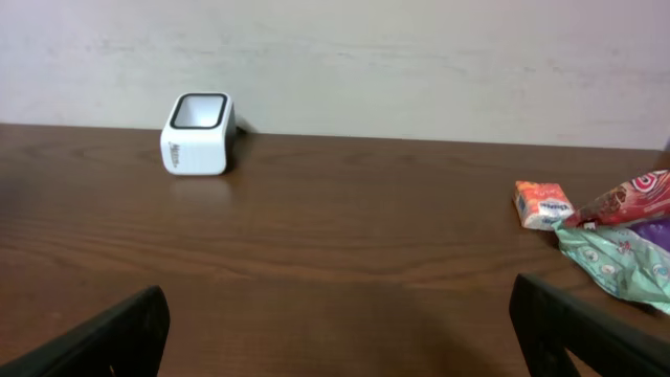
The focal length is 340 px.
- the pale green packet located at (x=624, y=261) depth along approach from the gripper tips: 19 centimetres.
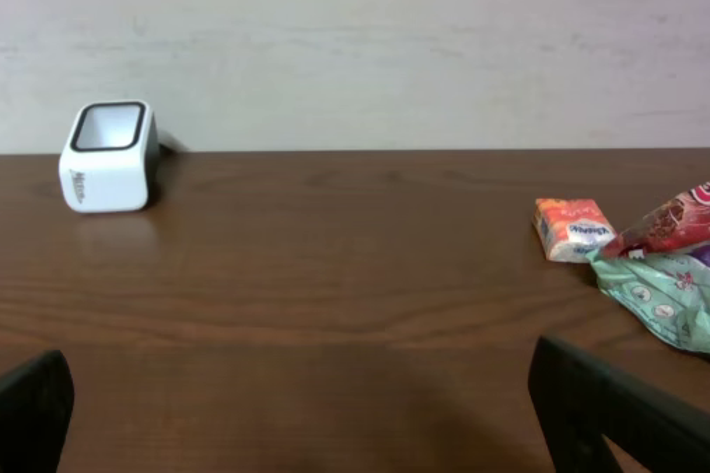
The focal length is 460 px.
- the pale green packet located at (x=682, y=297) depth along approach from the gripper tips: 19 centimetres.
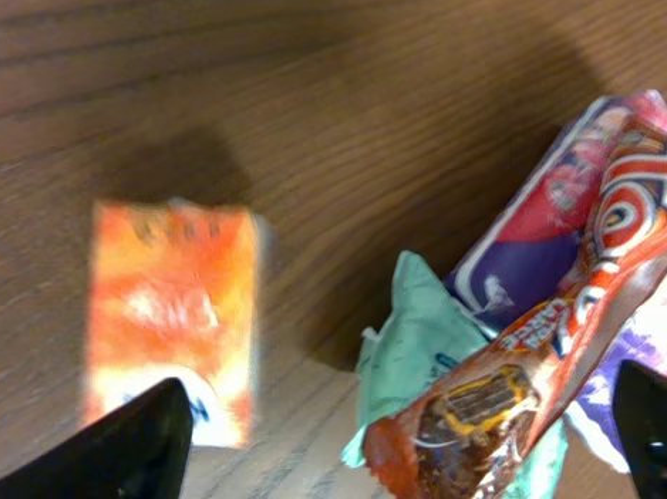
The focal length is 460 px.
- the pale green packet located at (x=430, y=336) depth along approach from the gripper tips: 7 centimetres.
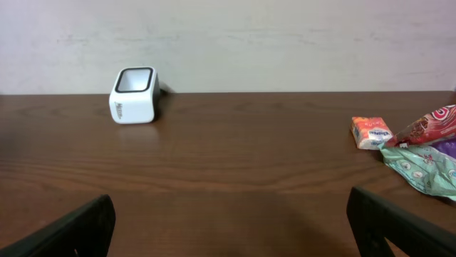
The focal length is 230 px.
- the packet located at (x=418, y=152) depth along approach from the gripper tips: 21 centimetres.
